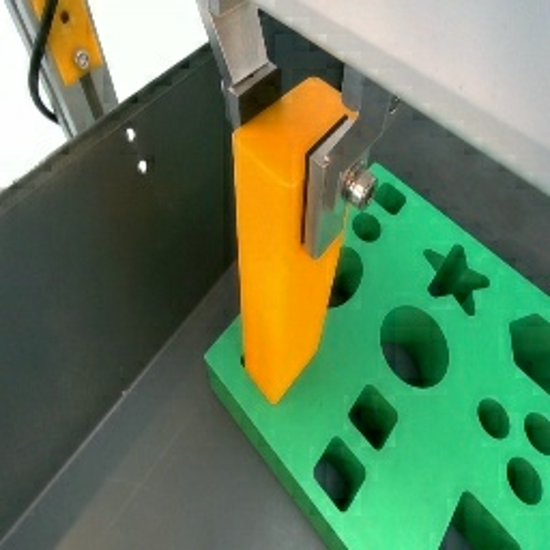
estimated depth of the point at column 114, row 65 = 49.5 cm
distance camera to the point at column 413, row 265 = 29.1 cm
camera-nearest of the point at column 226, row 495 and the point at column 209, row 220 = the point at column 226, row 495
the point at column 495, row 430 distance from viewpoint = 24.6 cm
